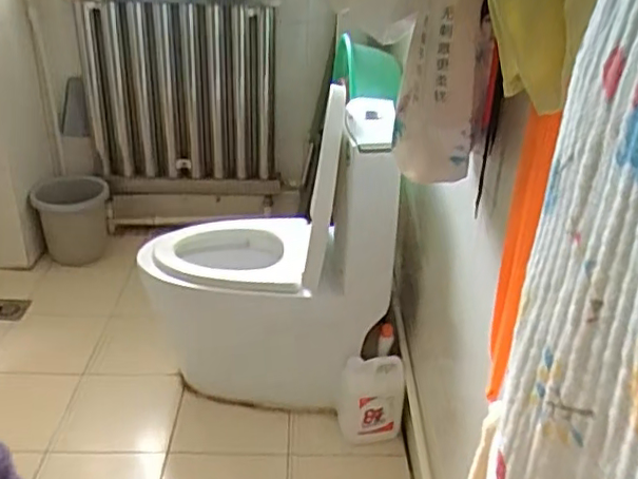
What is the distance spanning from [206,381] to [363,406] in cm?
48.9

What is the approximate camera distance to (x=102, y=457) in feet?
5.068

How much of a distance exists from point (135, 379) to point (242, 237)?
49.7 centimetres

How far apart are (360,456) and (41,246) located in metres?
1.448

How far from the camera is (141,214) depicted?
7.955ft

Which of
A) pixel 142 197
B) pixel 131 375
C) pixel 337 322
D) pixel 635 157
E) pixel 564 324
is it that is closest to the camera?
pixel 635 157

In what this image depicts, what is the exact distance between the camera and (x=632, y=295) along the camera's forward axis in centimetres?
34.6

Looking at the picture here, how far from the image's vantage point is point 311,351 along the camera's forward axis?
163.3cm

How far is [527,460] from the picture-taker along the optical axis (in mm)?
453

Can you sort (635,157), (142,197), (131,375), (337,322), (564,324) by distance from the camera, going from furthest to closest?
(142,197) → (131,375) → (337,322) → (564,324) → (635,157)

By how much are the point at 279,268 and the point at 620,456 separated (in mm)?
1414

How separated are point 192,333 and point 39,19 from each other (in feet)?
3.452

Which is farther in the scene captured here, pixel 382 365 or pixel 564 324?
pixel 382 365

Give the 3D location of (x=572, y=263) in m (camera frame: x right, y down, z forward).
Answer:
(0.160, 0.015, 0.411)

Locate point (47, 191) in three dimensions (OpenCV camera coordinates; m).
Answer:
(-0.972, -0.172, 2.332)

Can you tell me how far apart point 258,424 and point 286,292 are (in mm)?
380

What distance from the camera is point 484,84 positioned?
3.060 feet

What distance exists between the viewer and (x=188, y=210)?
2574mm

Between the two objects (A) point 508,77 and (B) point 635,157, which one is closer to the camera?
(B) point 635,157

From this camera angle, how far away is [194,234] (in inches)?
69.64

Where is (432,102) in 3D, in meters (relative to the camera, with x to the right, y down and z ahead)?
(0.161, -0.194, 0.921)

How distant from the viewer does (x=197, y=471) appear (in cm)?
156.6
